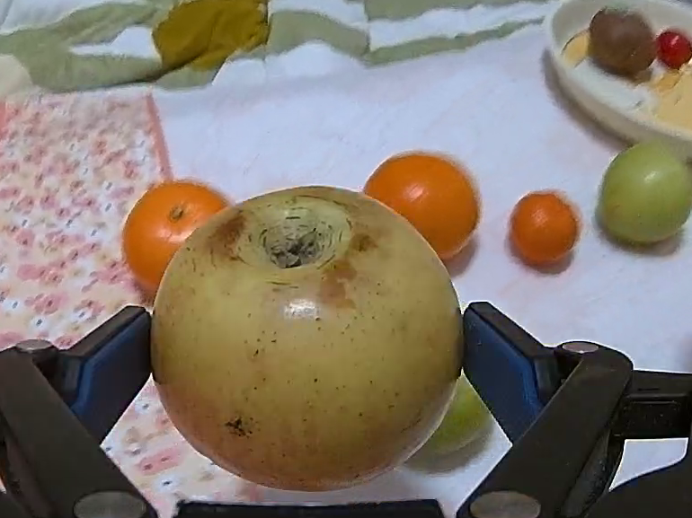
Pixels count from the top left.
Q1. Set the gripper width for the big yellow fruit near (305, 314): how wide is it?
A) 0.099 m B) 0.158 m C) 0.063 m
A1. C)

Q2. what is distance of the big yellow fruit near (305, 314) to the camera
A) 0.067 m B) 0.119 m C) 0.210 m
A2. B)

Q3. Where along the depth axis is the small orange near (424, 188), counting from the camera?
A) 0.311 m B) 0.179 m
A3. A)

